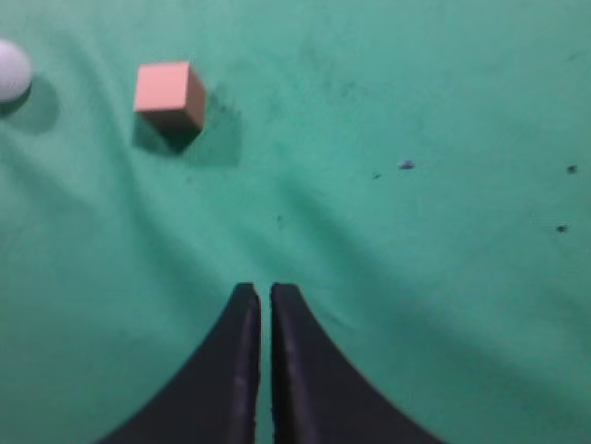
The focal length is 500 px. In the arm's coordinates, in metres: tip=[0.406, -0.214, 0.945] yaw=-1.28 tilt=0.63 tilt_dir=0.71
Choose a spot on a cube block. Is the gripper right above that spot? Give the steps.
Cube block: pixel (171, 93)
Spot straight below the gripper: (337, 266)
Error right in the image ≈ -0.087 m
Error up in the image ≈ 0.095 m
Image right, in the arm's axes = (cos(yaw), sin(yaw)) = (cos(-1.28), sin(-1.28)) = (0.287, -0.958)
Image up, in the arm's axes = (-sin(yaw), cos(yaw)) = (0.958, 0.287)
Move = error right × image right + error up × image up = -0.087 × (0.287, -0.958) + 0.095 × (0.958, 0.287) = (0.066, 0.111) m
New position = tip + move = (0.406, -0.214) + (0.066, 0.111) = (0.472, -0.103) m
Distance to move = √(0.066² + 0.111²) = 0.129 m
Lined up (within 0.02 m)? 0.129 ≥ 0.02, so no
